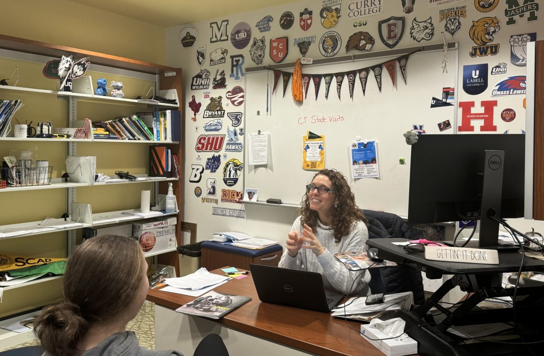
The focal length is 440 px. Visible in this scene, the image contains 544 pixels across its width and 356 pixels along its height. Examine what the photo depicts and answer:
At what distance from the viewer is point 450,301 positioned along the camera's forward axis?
315 cm

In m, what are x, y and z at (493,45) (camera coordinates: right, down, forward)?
(1.48, -0.89, 2.96)

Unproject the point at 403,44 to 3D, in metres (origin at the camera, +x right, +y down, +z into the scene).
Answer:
(0.99, -1.00, 3.32)

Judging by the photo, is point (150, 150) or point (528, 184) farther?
point (150, 150)

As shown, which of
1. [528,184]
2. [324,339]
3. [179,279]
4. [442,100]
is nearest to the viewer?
[528,184]

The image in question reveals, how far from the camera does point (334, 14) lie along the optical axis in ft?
11.8

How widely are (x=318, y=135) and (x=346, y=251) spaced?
149cm

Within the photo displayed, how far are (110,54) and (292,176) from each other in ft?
7.02

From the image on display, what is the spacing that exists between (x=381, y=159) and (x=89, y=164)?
93.5 inches

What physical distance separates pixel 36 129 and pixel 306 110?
2181 mm

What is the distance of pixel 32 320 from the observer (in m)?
3.52

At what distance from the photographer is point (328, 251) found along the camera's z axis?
215cm

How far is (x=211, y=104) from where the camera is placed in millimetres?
4391

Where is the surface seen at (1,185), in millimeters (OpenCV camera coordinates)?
(-1976, 51, 3229)

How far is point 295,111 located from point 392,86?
861 millimetres

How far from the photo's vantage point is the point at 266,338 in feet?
5.43

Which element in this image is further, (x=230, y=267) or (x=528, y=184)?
(x=230, y=267)

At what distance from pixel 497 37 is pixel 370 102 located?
0.95 metres

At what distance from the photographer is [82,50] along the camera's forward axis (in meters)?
3.72

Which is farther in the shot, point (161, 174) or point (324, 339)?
point (161, 174)

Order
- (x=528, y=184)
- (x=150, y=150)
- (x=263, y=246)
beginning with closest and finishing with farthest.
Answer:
(x=528, y=184) → (x=263, y=246) → (x=150, y=150)

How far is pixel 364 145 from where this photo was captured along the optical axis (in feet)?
11.4

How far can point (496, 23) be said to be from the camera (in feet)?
9.67
